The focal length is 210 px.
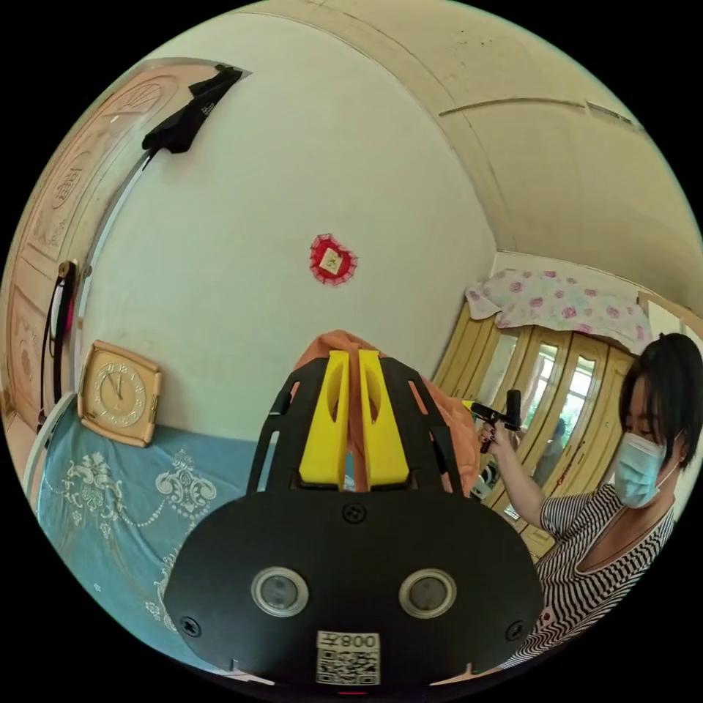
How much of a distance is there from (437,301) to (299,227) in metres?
1.38

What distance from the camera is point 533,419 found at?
4.581ft

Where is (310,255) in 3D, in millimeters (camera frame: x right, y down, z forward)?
(-223, -528, 958)

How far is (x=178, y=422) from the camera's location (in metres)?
0.80

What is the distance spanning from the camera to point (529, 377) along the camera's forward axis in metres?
1.51

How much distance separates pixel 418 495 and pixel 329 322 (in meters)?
1.15

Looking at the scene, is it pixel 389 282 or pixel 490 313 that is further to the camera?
pixel 490 313

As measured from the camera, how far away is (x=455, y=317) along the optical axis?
6.873ft

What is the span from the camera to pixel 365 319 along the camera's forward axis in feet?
4.31

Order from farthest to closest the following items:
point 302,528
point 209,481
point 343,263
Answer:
1. point 343,263
2. point 209,481
3. point 302,528

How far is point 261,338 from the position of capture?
958 mm

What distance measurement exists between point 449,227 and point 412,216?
0.58 metres

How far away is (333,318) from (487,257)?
2471mm

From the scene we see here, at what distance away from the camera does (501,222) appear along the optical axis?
6.404ft

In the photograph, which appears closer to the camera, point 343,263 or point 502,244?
point 343,263

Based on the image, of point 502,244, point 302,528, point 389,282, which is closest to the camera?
point 302,528

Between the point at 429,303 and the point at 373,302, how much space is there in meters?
0.67

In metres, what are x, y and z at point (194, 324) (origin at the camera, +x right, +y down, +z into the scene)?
(-0.712, -0.152, 0.743)

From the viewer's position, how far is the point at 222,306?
799 millimetres

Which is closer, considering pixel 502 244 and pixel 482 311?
pixel 482 311

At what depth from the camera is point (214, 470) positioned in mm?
733

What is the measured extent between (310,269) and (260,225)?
33.6cm

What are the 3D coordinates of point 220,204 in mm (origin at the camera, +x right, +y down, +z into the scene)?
(-578, -661, 618)
